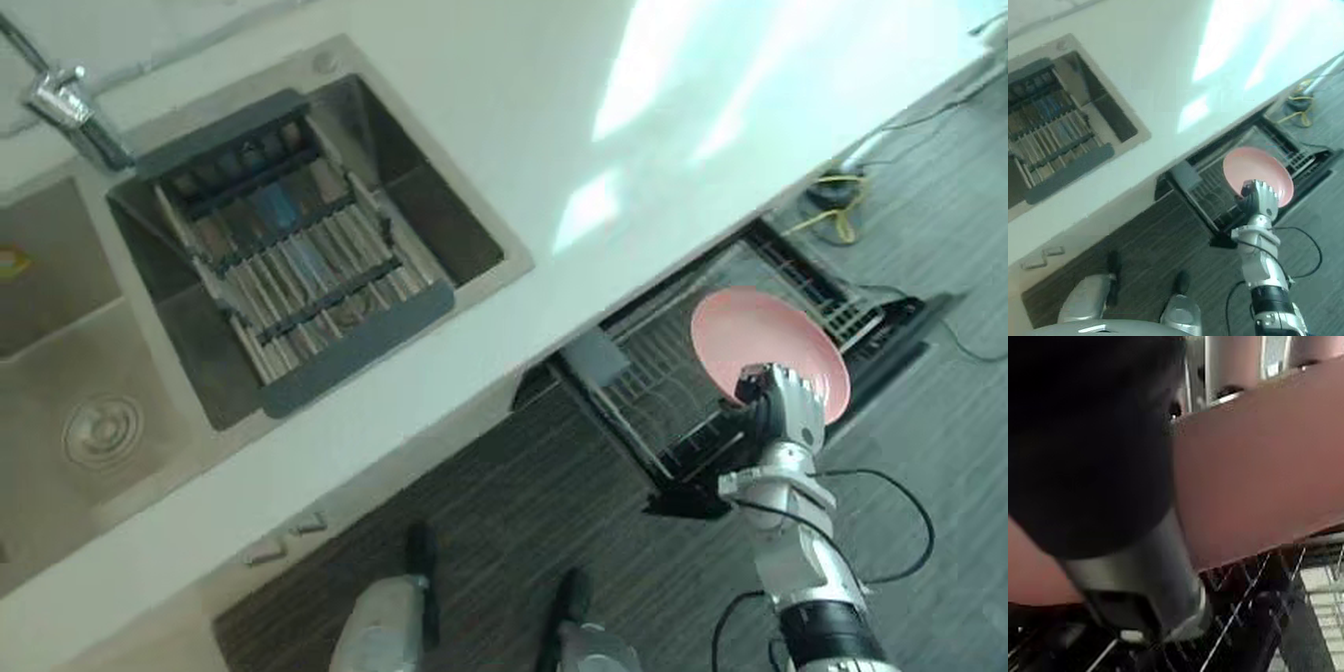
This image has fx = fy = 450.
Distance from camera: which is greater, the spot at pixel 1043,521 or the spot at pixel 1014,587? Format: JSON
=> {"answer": "spot at pixel 1014,587"}
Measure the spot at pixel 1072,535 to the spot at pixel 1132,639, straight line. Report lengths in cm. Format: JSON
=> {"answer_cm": 3.7}
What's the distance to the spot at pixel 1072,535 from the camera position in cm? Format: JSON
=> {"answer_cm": 7.0}
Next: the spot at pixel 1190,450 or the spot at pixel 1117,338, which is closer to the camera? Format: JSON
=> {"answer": "spot at pixel 1117,338"}
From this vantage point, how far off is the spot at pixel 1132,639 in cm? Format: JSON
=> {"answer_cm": 9.6}
